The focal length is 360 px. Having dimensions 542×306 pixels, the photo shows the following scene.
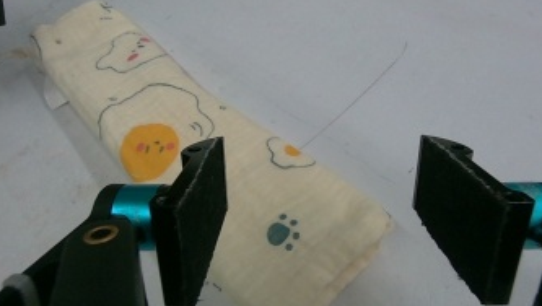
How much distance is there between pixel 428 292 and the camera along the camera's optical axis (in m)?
0.15

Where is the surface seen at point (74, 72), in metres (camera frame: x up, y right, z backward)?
(0.056, -0.136, -0.248)

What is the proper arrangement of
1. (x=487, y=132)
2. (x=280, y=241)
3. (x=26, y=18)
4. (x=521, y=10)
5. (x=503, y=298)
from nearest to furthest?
(x=503, y=298) < (x=280, y=241) < (x=487, y=132) < (x=521, y=10) < (x=26, y=18)

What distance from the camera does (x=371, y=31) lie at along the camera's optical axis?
254 mm

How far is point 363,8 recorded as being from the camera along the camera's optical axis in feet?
0.88

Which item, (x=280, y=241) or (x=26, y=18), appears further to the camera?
(x=26, y=18)

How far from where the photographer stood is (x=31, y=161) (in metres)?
0.25

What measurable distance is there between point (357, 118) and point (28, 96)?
25.9cm

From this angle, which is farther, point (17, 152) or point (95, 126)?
point (17, 152)

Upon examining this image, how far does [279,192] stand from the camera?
16.5 centimetres

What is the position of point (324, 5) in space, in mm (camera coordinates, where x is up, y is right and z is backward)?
(119, 43, -281)

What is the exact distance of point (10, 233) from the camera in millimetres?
216

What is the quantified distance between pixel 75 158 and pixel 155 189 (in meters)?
0.19

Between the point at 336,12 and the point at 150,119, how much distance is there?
0.17 meters

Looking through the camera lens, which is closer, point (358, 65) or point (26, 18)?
point (358, 65)

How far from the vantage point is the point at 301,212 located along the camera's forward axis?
0.514 ft

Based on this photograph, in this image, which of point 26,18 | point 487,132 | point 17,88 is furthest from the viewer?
point 26,18

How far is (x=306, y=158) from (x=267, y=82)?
0.09 meters

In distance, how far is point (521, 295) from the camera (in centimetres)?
14.4

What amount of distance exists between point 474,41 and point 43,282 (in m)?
0.26

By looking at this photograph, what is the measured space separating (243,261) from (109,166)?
128 millimetres

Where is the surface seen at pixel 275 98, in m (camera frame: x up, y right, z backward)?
(0.036, 0.003, -0.234)

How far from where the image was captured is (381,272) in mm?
161
